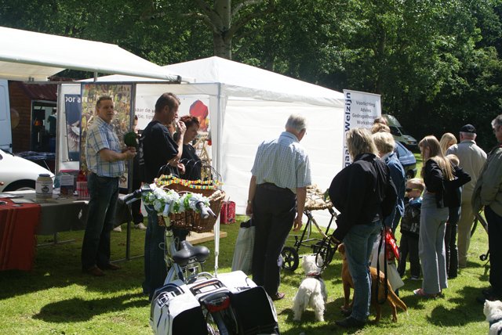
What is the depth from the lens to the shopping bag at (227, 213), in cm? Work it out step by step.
Edges: (228, 200), (228, 224)
Actual size across the line of sight ≈ 40.8 cm
Size in the image = 224 - 200 = 24 px
Focal length ≈ 560 px
Distance = focal length * actual size / size in the image = 560 * 40.8 / 24 = 952.0 cm
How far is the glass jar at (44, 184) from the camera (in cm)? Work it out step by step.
Edges: (44, 173), (44, 198)
Actual size across the line of sight ≈ 27.3 cm
Size in the image = 198 - 173 = 25 px
Distance = focal length * actual size / size in the image = 560 * 27.3 / 25 = 611.5 cm
